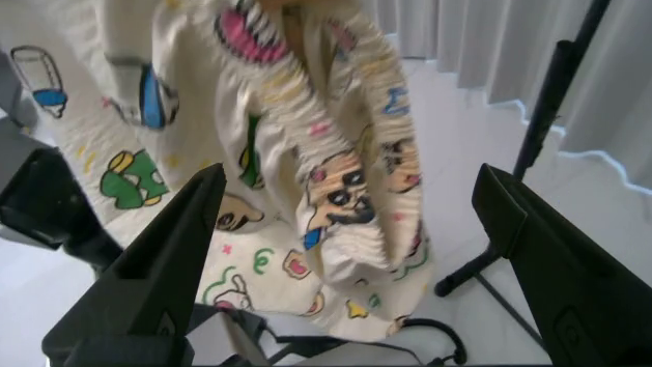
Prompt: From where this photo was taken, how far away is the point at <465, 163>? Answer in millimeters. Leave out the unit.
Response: 1314

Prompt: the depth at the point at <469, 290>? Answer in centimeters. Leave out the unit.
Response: 101.8

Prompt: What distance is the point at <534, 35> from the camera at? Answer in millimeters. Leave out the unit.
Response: 1186

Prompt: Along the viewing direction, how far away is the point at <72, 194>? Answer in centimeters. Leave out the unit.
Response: 33.8

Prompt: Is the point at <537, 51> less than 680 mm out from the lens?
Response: no

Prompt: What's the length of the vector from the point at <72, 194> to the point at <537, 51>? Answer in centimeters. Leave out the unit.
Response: 143.7

